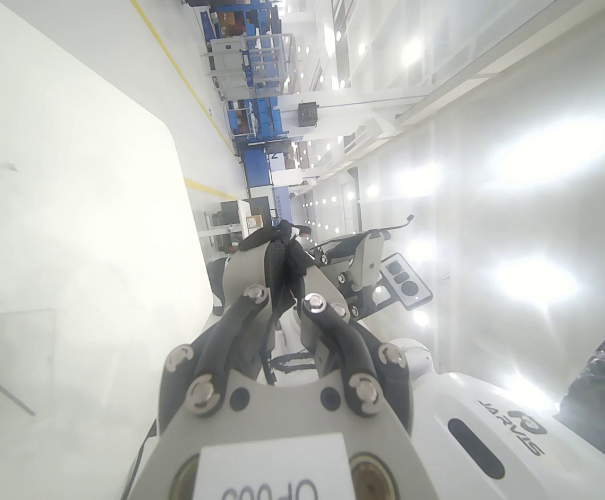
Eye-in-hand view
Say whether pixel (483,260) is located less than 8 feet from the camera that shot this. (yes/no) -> no
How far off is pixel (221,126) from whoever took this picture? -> ~14.9 feet
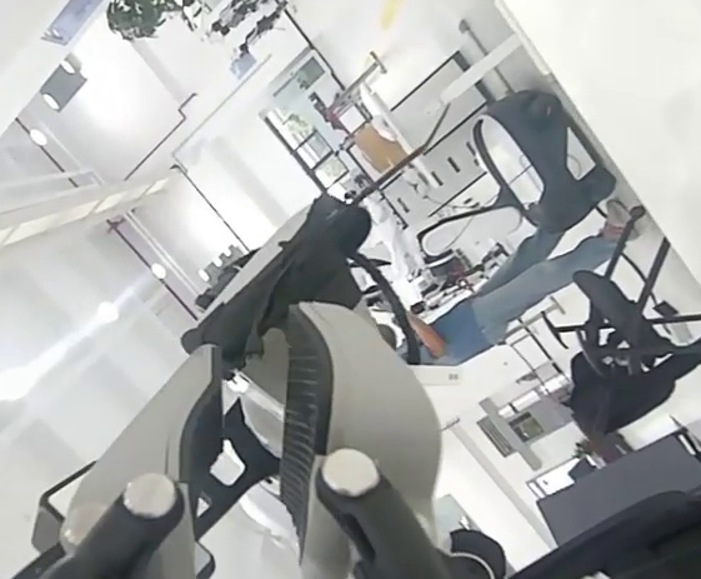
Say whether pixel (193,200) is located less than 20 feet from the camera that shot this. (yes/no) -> no
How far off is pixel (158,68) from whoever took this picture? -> ~23.0 feet
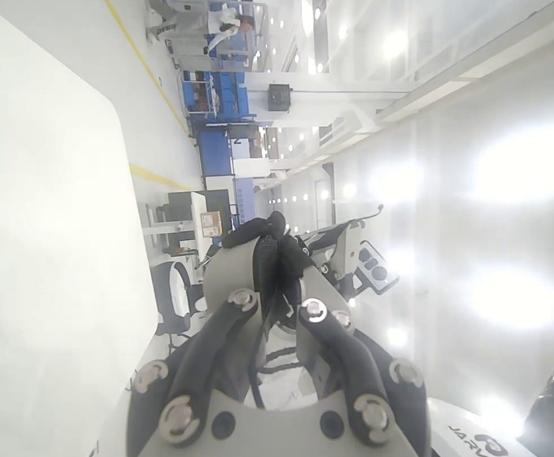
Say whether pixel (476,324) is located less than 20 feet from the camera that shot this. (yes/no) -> yes
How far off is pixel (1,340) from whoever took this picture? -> ~0.9 feet
